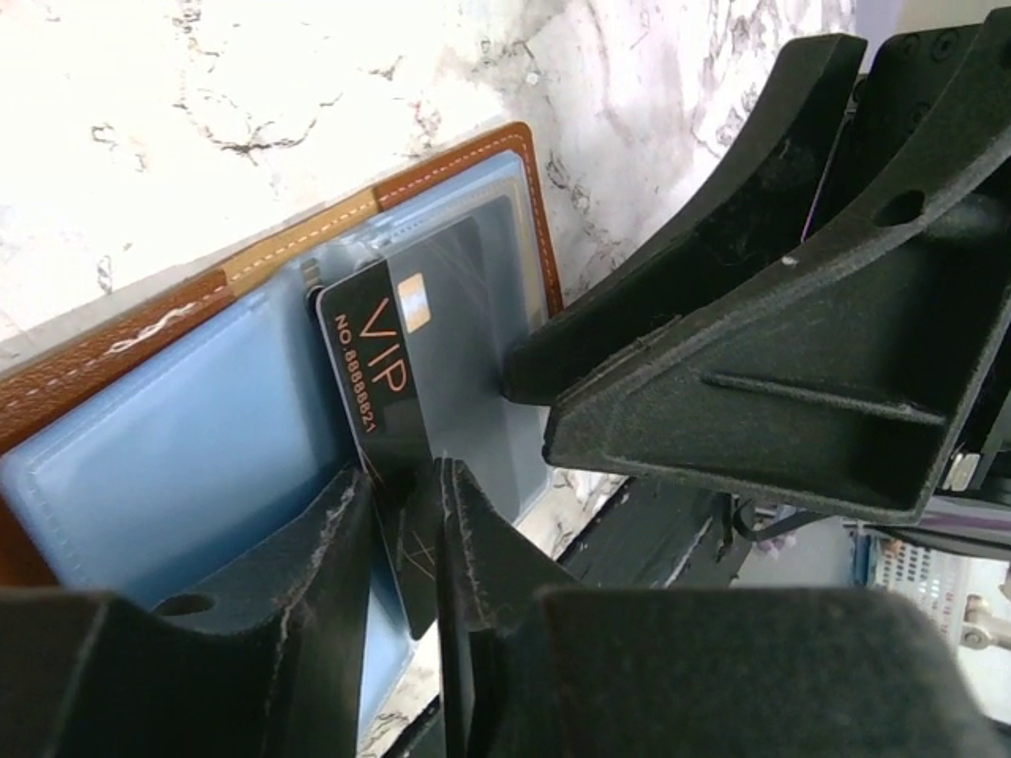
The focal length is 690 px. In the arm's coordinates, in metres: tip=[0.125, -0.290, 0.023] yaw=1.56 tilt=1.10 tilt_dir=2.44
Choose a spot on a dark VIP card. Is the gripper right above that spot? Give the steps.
Dark VIP card: at (357, 303)
Where the gripper would land: (407, 473)
Gap right in the picture ≈ -0.016 m
Gap up in the picture ≈ 0.037 m
Picture right, in the arm's axes = (cos(yaw), sin(yaw)) = (cos(1.56), sin(1.56)) = (0.011, 1.000)
Picture up, in the arm's axes = (-sin(yaw), cos(yaw)) = (-1.000, 0.011)
Move = gap right × picture right + gap up × picture up = -0.016 × (0.011, 1.000) + 0.037 × (-1.000, 0.011) = (-0.037, -0.016) m
Target = tip + move = (0.125, -0.290) + (-0.037, -0.016) = (0.088, -0.306) m
Distance to move = √((-0.037)² + (-0.016)²) = 0.040 m
Lined up (within 0.02 m)? 0.040 ≥ 0.02, so no
